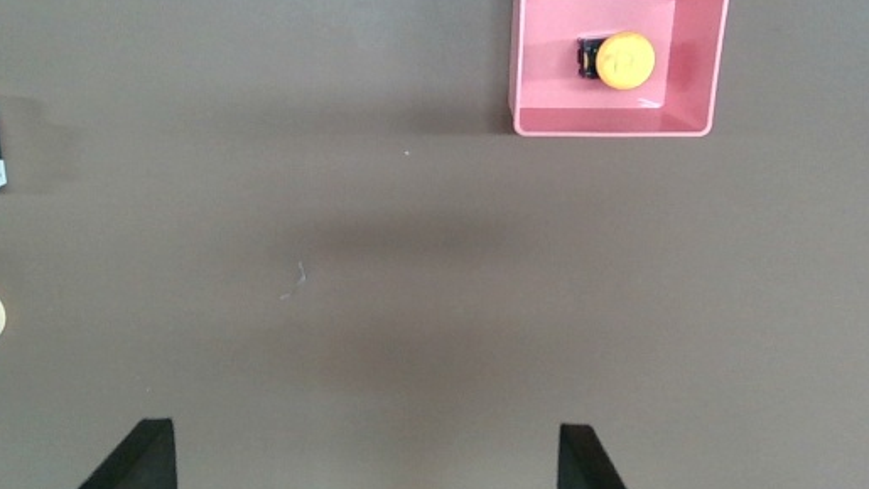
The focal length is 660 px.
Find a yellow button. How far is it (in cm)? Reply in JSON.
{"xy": [626, 56], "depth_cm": 44.5}
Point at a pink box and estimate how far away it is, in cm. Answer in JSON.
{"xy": [679, 14], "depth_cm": 50.9}
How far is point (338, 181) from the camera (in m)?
0.545
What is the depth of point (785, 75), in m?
0.534
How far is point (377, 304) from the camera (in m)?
0.579
